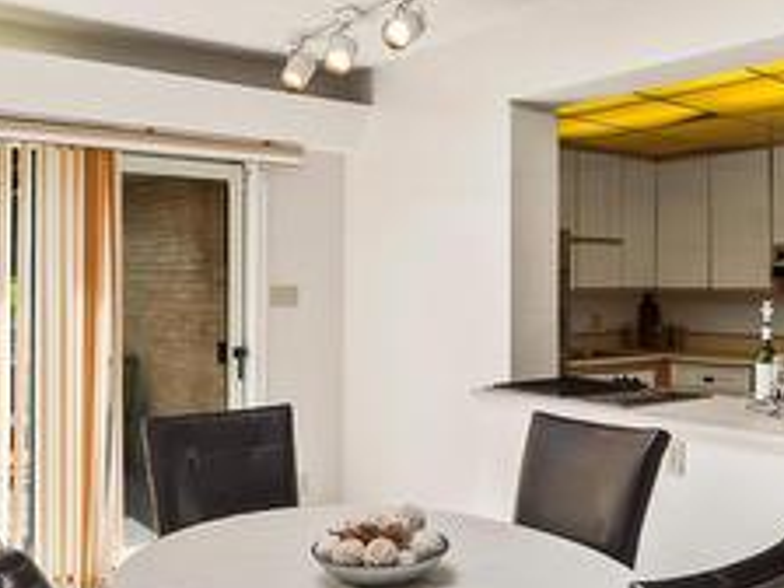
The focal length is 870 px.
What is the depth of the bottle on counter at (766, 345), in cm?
299.8
